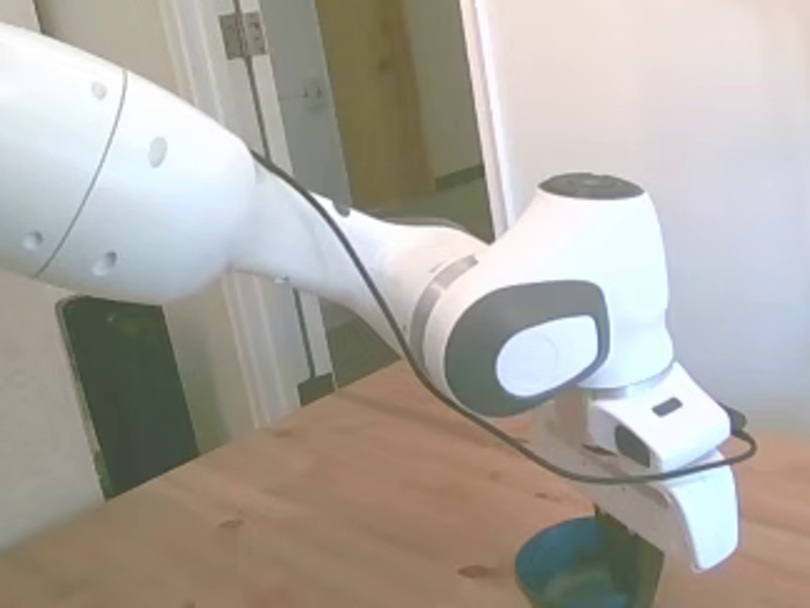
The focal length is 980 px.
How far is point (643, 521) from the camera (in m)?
0.680
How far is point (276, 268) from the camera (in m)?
0.609
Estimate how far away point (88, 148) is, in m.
0.427
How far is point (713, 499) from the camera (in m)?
0.631
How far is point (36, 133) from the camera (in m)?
0.415
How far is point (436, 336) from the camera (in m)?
0.583
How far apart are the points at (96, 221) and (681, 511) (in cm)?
38.6
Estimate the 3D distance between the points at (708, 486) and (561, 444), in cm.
15.2
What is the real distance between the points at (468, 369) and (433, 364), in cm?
2.8
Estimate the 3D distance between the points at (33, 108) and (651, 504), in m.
0.444
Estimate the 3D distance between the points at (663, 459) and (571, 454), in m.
0.140
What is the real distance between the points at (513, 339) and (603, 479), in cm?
18.9
